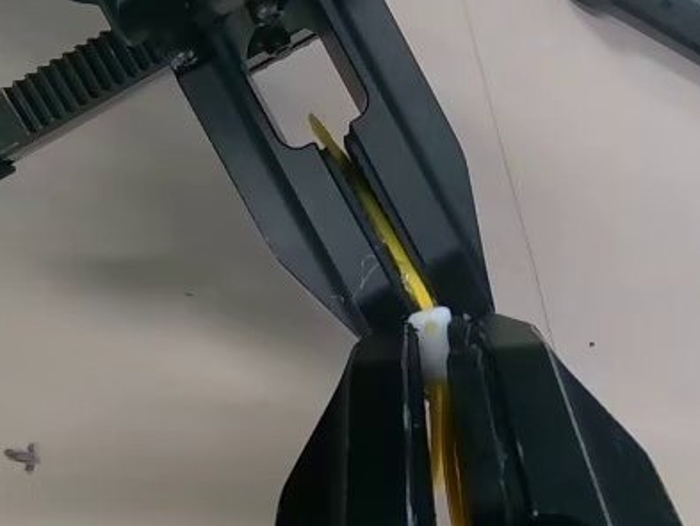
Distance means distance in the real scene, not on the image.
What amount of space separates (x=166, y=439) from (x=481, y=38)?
28.7 centimetres

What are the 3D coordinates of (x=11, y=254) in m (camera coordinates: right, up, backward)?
(-0.096, 0.002, -0.201)

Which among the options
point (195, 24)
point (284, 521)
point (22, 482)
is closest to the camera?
point (284, 521)

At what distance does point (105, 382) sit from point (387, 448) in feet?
0.486

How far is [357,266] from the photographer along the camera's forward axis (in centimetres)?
11.8

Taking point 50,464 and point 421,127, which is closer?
point 421,127

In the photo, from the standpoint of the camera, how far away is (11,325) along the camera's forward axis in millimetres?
192

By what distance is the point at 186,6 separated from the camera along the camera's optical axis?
0.110 m

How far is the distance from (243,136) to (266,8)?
0.073 ft

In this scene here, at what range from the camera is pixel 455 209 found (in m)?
0.118

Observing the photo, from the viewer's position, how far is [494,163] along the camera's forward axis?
337 millimetres

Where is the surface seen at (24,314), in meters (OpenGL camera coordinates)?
(-0.089, -0.014, -0.195)

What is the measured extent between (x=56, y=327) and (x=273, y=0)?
0.120 metres

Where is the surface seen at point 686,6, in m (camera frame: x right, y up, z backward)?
(0.237, 0.180, -0.486)

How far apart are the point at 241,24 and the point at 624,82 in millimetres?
405

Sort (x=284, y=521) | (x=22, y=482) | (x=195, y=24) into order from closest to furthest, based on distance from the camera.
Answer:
(x=284, y=521)
(x=195, y=24)
(x=22, y=482)

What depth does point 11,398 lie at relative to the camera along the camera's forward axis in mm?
183

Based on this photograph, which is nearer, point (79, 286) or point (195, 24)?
point (195, 24)

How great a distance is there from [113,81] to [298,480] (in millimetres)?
84

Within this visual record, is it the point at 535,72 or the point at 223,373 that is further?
the point at 535,72

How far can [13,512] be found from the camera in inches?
6.78

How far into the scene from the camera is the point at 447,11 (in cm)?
38.2

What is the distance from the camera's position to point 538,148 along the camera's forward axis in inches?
14.32
